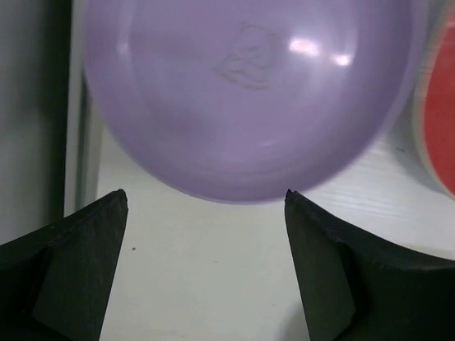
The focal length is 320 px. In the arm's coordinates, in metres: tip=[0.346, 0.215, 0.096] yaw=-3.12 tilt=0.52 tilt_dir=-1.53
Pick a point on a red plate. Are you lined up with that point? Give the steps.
Red plate: pixel (448, 133)
Where the gripper would land: (210, 142)
Offset right in the picture ≈ 0.159 m
Offset up in the picture ≈ 0.011 m
Picture right, in the arm's axes = (cos(yaw), sin(yaw)) = (cos(-3.12), sin(-3.12)) = (-1.000, -0.022)
Picture up, in the arm's axes = (-sin(yaw), cos(yaw)) = (0.022, -1.000)
Move = offset right × picture right + offset up × picture up = 0.159 × (-1.000, -0.022) + 0.011 × (0.022, -1.000) = (-0.159, -0.014) m
Goal = tip + move = (0.346, 0.215) + (-0.159, -0.014) = (0.187, 0.201) m
Distance to move = √((-0.159)² + (-0.014)²) = 0.160 m
Lined up (within 0.02 m)? 0.160 ≥ 0.02, so no
